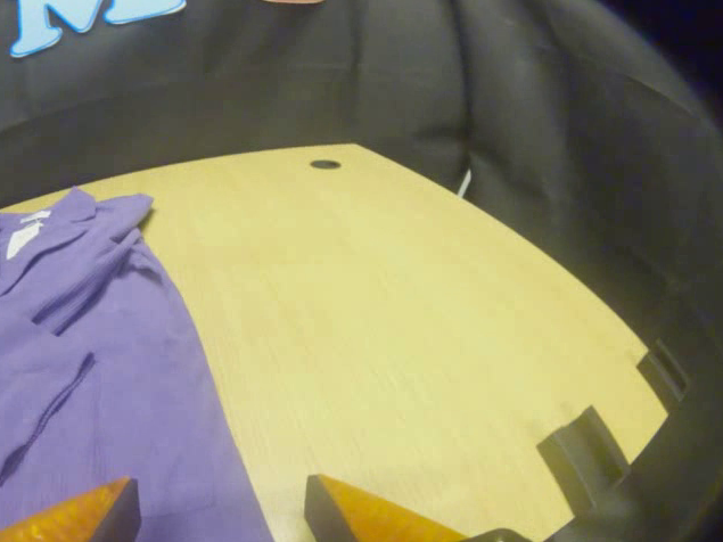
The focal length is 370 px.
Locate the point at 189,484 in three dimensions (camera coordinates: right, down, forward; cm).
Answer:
(-8.1, 12.7, 14.5)

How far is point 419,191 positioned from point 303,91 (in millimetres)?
344

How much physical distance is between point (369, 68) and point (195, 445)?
78.1 cm

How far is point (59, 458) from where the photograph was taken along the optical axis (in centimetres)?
12.9

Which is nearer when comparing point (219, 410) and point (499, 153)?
point (219, 410)

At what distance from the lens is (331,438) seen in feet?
0.639

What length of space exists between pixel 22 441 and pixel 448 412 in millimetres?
277

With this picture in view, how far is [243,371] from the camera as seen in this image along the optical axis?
0.228 meters

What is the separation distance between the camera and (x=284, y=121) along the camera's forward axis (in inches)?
26.79

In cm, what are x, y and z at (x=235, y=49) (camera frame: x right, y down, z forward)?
(-18.1, -49.0, 55.3)

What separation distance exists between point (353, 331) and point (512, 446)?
15.5 centimetres

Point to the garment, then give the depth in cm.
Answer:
(41, 401), 15.2 cm

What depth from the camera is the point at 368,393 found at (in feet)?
0.749

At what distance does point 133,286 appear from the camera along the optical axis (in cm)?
28.0

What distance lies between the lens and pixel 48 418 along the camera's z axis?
0.147m

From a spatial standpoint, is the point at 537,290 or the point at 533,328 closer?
the point at 533,328

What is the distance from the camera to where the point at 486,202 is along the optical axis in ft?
2.420
